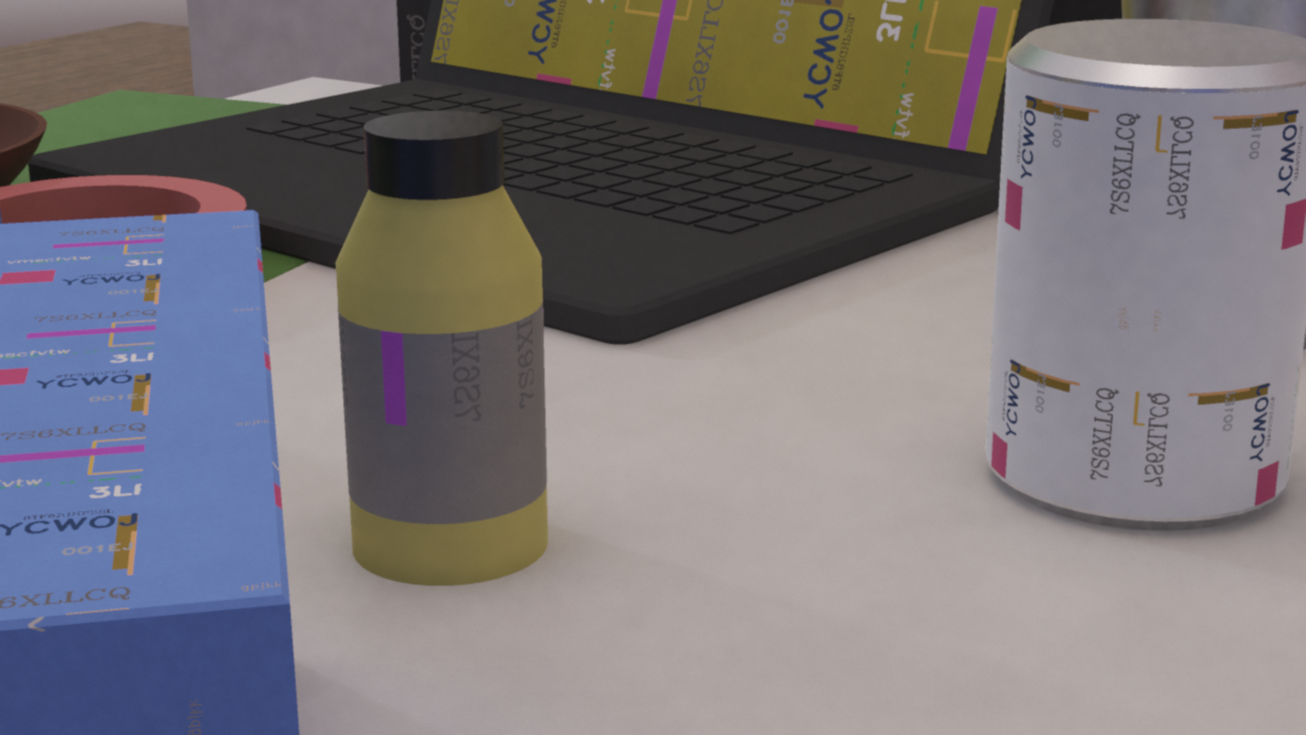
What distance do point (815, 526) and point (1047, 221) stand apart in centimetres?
9.0

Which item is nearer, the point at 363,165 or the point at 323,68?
the point at 363,165

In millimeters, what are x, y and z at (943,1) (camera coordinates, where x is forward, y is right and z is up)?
(761, 113, 142)

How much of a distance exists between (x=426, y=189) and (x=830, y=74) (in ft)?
1.322

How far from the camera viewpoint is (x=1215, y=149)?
0.430 m

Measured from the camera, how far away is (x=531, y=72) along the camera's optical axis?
0.894 meters

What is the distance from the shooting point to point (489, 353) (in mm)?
423

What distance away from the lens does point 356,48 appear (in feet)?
9.510

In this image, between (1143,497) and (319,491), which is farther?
(319,491)

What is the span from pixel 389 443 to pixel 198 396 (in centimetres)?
15.5

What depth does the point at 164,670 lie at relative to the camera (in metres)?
0.213

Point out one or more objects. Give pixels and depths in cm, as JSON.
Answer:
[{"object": "can", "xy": [1149, 270], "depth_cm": 44.0}]

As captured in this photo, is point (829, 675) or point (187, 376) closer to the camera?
point (187, 376)

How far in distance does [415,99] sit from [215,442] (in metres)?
0.646

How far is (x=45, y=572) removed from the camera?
0.220 m

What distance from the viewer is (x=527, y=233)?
1.425 feet

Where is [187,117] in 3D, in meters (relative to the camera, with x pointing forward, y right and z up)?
(0.917, -0.217, 0.117)

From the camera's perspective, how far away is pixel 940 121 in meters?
0.758
